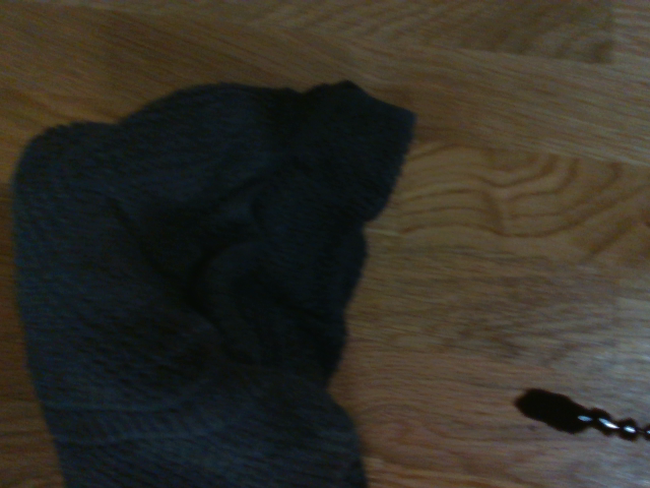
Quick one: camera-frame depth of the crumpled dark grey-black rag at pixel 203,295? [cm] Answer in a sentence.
The camera sees the crumpled dark grey-black rag at pixel 203,295 at a depth of 26.8 centimeters.
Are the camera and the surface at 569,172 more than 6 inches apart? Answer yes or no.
yes
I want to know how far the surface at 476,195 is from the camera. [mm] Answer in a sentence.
The camera is separated from the surface at 476,195 by 299 millimeters.
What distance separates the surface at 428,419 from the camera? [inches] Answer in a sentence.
Relative to the camera, the surface at 428,419 sits at a depth of 11.0 inches.
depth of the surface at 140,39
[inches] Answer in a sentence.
Seen from the camera, the surface at 140,39 lies at a depth of 12.4 inches.
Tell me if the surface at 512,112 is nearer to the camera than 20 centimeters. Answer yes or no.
no
